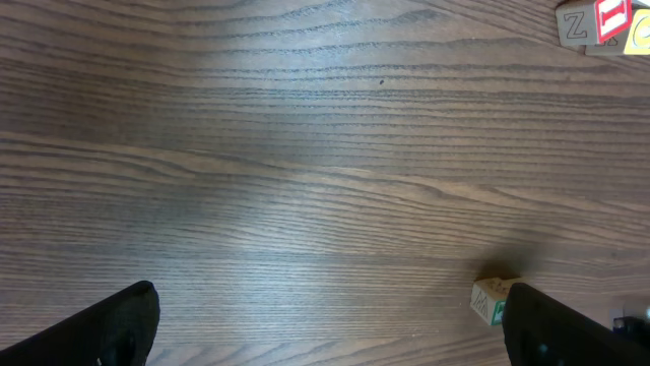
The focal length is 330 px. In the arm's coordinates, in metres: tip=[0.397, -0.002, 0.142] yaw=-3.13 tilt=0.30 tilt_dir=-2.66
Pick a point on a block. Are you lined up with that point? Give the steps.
Block: at (592, 19)
Spot straight below the gripper: (269, 166)
Error right in the image: about 0.225 m
Error up in the image: about 0.101 m
Image right, in the arm's axes = (cos(yaw), sin(yaw)) = (cos(-3.13), sin(-3.13)) = (-1.000, -0.012)
Image up, in the arm's axes = (-sin(yaw), cos(yaw)) = (0.012, -1.000)
Move = error right * image right + error up * image up = 0.225 * (-1.000, -0.012) + 0.101 * (0.012, -1.000) = (-0.224, -0.104) m
Target = tip + move = (0.397, -0.002) + (-0.224, -0.104) = (0.173, -0.106) m
Distance to move = sqrt((-0.224)^2 + (-0.104)^2) = 0.247 m
Lined up (within 0.02 m)? 0.247 >= 0.02, so no
